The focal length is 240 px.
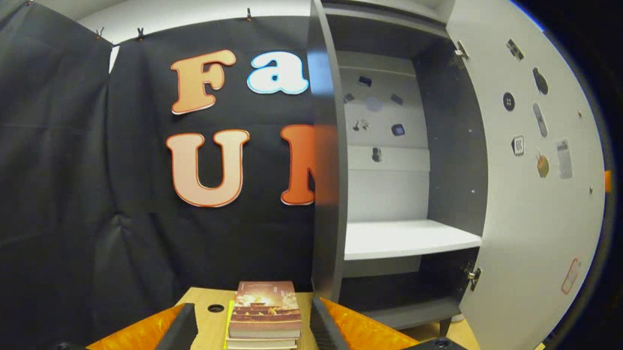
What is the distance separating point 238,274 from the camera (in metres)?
0.850

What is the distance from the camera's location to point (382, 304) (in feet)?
1.695

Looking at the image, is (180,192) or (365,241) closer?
(365,241)

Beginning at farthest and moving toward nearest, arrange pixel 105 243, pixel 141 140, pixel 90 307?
1. pixel 141 140
2. pixel 105 243
3. pixel 90 307

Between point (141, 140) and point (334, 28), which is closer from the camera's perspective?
point (334, 28)

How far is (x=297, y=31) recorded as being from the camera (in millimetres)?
925

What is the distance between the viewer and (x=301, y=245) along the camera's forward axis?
0.877 metres

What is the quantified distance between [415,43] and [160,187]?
1.112 metres

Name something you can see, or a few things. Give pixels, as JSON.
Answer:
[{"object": "cabinet", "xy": [326, 149]}]

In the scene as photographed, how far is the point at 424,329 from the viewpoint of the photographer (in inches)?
20.69

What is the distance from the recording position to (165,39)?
0.831m

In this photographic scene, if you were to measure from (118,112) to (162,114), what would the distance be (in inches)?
9.03

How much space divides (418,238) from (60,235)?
105.2 centimetres

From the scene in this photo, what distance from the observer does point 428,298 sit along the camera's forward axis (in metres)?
0.522

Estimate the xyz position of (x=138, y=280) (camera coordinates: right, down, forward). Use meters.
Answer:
(-0.748, 0.539, 0.763)

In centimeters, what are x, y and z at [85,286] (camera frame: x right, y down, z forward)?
(-77.9, 44.7, 47.3)

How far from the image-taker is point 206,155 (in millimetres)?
852

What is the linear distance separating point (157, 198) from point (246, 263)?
1.585ft
